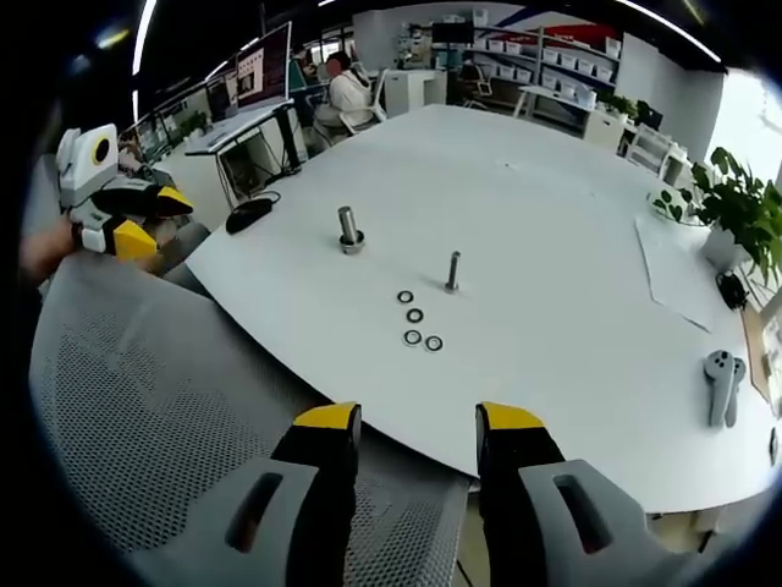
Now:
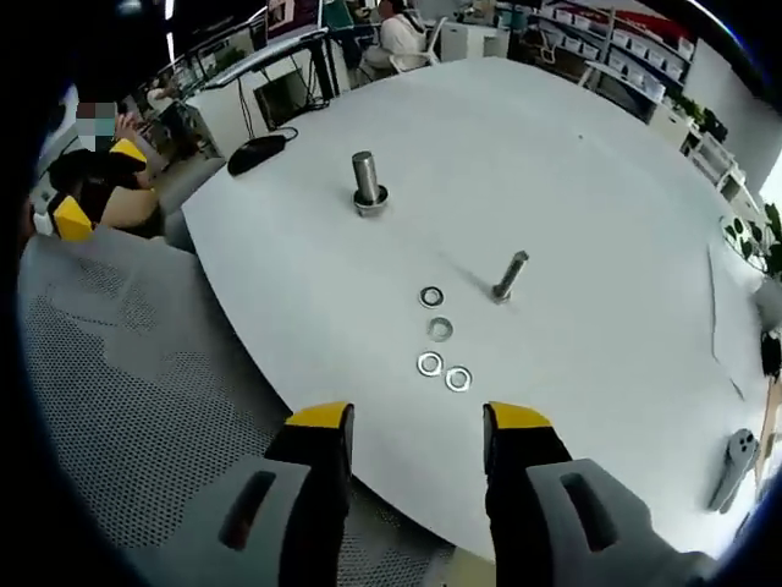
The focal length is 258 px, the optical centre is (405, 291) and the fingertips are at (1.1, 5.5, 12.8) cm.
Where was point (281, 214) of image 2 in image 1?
[283, 260]
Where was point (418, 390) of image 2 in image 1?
[404, 357]
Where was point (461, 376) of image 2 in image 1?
[435, 342]
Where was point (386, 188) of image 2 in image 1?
[362, 232]
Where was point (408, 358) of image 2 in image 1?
[396, 337]
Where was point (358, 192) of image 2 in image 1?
[343, 236]
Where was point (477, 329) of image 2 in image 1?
[440, 312]
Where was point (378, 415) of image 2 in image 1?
[378, 380]
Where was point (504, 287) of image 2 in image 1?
[452, 281]
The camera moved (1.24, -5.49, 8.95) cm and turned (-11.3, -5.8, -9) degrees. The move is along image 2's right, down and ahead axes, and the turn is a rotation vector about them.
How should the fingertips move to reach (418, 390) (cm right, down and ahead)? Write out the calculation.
In image 1: (404, 357)
Lens distortion: small
With the camera's turn undone = (404, 357) rotated by (11.3, 5.8, 9) degrees = (424, 306)
Shift in y = 306 − 390 = -84 px
Pixels from centre = 306 − 291 = 15 px
Depth = (focal length × move down − pixels from centre × move ahead) / shift = (258 × (-5.49) − 15 × 8.95) / (-84) = (-1416.42 − 134.25) / (-84) = -1550.67 / (-84) = 18.5 cm
Right of the camera ≈ 1.0 cm
Down from the camera ≈ 7.5 cm
Offset = (right, down, depth) − fingertips = (1.0, 7.5, 18.5) − (1.1, 5.5, 12.8) = (-0.1, 2.0, 5.7) cm
Would closing now pinch that exact spot? no
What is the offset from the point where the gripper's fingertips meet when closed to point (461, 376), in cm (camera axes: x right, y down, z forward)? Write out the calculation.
In image 1: (435, 342)
Lens distortion: small
With the camera's turn undone = (435, 342) rotated by (11.3, 5.8, 9) degrees = (457, 297)
Shift in y = 297 − 376 = -79 px
Pixels from centre = 297 − 291 = 6 px
Depth = (focal length × move down − pixels from centre × move ahead) / shift = (258 × (-5.49) − 6 × 8.95) / (-79) = (-1416.42 − 53.7) / (-79) = -1470.12 / (-79) = 18.6 cm
Right of the camera ≈ 4.2 cm
Down from the camera ≈ 6.5 cm
Offset = (right, down, depth) − fingertips = (4.2, 6.5, 18.6) − (1.1, 5.5, 12.8) = (3.1, 1.0, 5.8) cm
Would closing now pinch that exact spot? no
